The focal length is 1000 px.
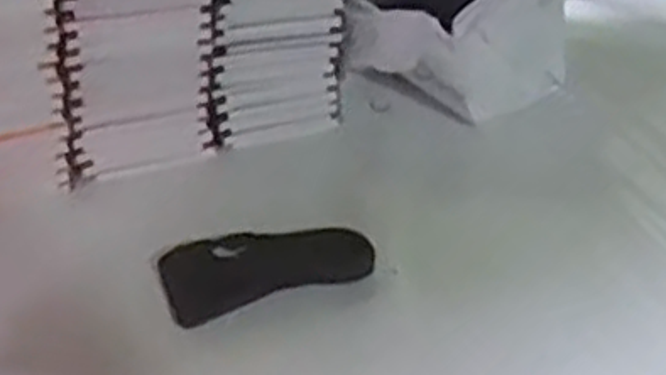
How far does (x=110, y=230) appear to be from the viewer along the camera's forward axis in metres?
0.64

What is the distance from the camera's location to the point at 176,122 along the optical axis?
0.64 meters

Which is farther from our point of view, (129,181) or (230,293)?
(129,181)

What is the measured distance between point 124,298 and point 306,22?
0.734 feet

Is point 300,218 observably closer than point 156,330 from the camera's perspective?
No

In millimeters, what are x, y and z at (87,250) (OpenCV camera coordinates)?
(-155, 40, 629)

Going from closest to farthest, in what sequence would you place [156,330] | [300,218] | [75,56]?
1. [156,330]
2. [75,56]
3. [300,218]

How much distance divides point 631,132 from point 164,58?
1.102ft

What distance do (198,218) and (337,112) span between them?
123mm

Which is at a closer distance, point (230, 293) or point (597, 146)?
point (230, 293)

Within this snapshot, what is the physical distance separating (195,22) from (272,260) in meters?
0.15

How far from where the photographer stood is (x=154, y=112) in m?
0.63

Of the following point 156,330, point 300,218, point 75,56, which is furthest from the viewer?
point 300,218

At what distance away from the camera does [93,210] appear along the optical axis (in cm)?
63.3

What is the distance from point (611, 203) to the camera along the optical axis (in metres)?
0.66

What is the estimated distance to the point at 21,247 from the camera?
60.7 centimetres

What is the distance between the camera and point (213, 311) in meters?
0.55

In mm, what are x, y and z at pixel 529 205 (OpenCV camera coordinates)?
(127, 12, 650)

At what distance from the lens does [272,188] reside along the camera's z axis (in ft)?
2.22

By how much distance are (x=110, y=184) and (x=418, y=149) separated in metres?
0.20

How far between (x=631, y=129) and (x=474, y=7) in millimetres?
152

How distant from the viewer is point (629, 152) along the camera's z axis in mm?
700

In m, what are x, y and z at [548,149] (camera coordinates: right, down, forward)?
(0.151, -0.026, 0.706)
